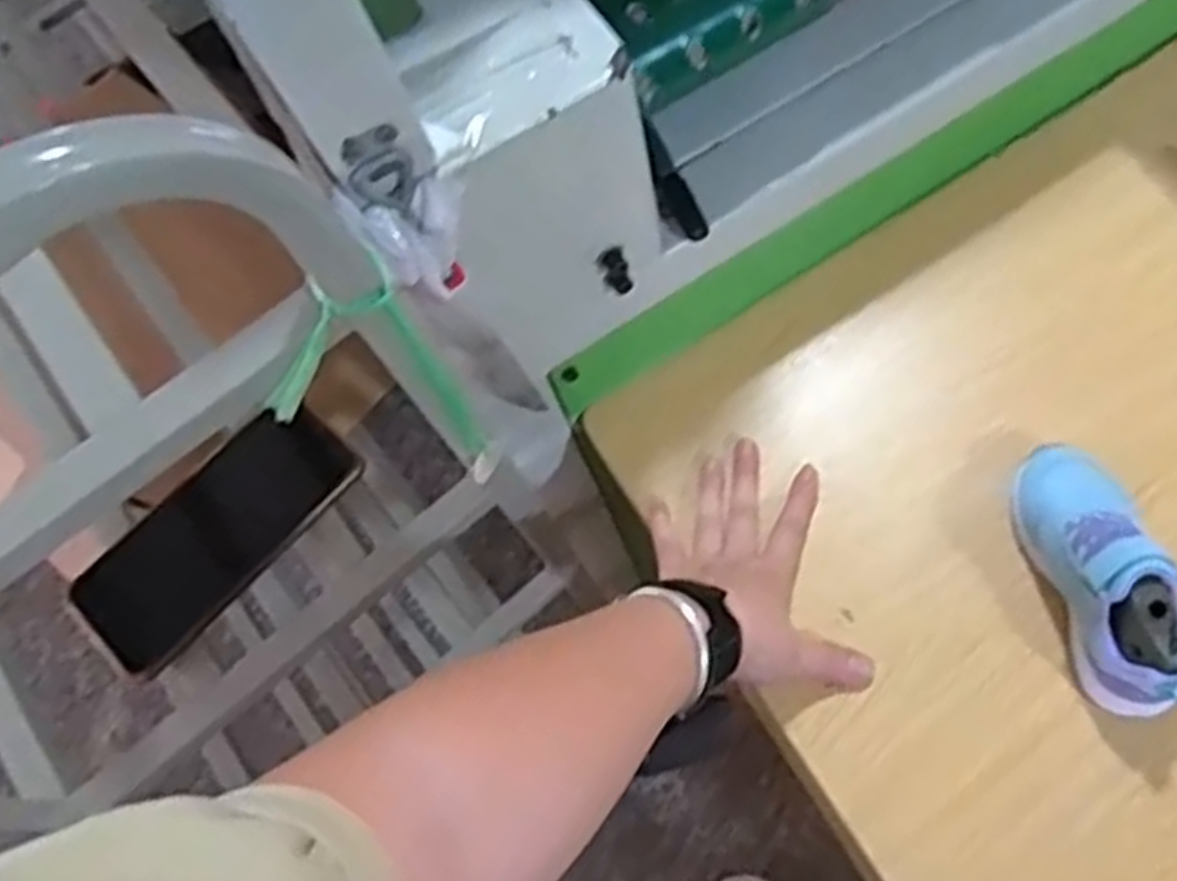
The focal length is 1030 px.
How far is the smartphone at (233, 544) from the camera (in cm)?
58.5
